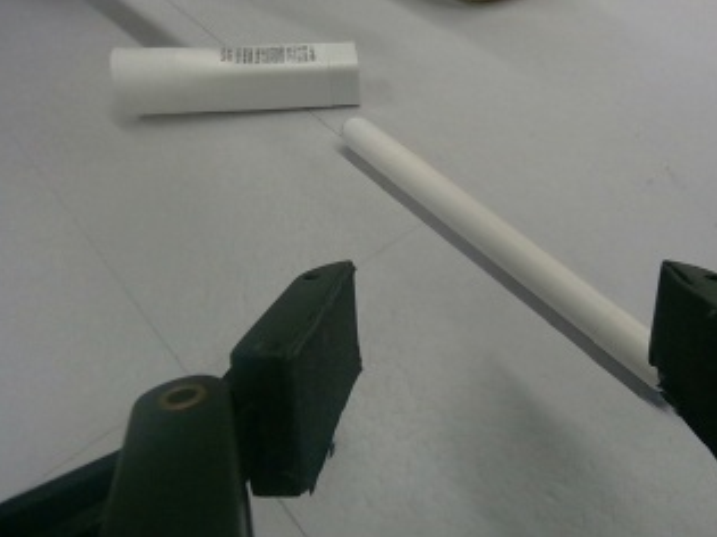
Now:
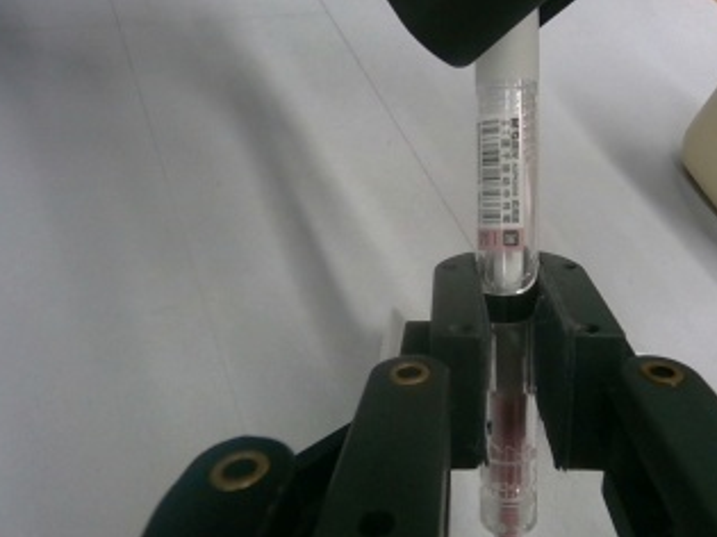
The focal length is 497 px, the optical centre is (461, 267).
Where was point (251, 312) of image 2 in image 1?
[29, 104]
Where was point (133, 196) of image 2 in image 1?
out of view
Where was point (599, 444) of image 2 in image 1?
on the gripper
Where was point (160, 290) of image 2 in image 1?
out of view
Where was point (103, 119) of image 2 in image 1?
out of view
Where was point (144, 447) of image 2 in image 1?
out of view
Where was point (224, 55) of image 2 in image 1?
out of view
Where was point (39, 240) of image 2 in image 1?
out of view
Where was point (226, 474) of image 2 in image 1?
on the gripper
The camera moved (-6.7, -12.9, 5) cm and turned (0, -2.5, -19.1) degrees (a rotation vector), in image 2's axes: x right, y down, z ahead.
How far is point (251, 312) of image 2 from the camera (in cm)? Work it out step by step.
Match in image 1: (29, 104)
Lens distortion: small
With the camera's turn undone = (29, 104) rotated by (0, 2.5, 19.1) degrees = (139, -15)
Parallax in y = -15 − 312 = -327 px
Pixels from centre = -15 − 267 = -282 px
Depth = (focal length × move down − pixels from centre × move ahead) ÷ parallax = (497 × (-12.9) − (-282) × 5) ÷ (-327) = (-6411.3 − (-1410)) ÷ (-327) = -5001.3 ÷ (-327) = 15.3 cm
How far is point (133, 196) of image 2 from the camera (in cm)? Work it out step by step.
Match in image 1: out of view, so can't triangulate
Depth by eye ≈ 16.3 cm
